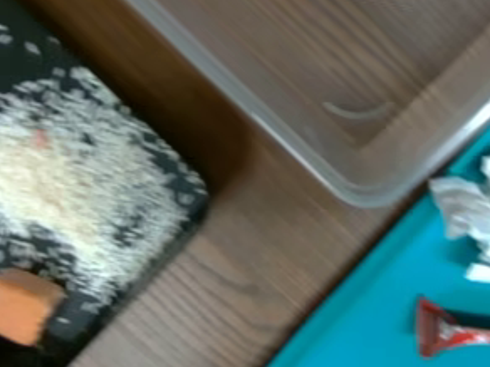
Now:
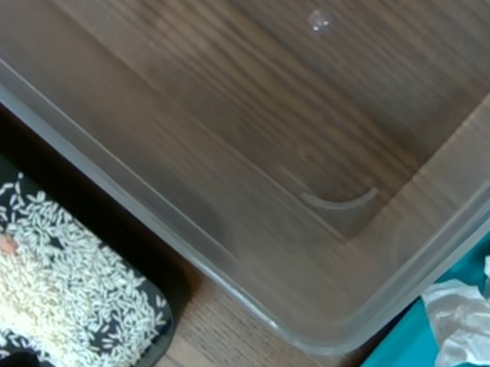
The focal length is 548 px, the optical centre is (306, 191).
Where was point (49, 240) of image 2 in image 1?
[82, 136]
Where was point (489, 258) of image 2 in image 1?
[486, 159]
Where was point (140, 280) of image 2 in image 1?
[167, 177]
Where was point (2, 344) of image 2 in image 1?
[24, 236]
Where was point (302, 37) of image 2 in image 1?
out of view
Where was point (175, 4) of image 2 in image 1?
out of view
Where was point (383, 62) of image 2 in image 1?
out of view
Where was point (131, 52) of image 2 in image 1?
out of view
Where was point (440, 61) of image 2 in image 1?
out of view
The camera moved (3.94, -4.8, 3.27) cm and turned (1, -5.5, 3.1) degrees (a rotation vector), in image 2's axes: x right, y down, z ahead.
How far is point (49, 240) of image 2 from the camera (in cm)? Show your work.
Same point in image 1: (82, 136)
Lens distortion: small
Without the rotation = (82, 136) rotated by (-1, 5.5, -3.1) degrees = (139, 158)
Shift in x = 139 − 49 = 90 px
Pixels from centre = 139 − 306 = -167 px
Depth = (focal length × move right − pixels from centre × move ahead) / shift = (548 × 3.94 − (-167) × 3.27) / 90 = (2159.12 − (-546.09)) / 90 = 2705.21 / 90 = 30.1 cm
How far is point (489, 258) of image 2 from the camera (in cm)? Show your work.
Same point in image 1: (486, 159)
Lens distortion: small
Without the rotation = (486, 159) rotated by (-1, 5.5, -3.1) degrees = (544, 156)
Shift in y = 156 − 258 = -102 px
Pixels from centre = 156 − 191 = -35 px
Depth = (focal length × move down − pixels from centre × move ahead) / shift = (548 × (-4.8) − (-35) × 3.27) / (-102) = (-2630.4 − (-114.45)) / (-102) = -2515.95 / (-102) = 24.7 cm
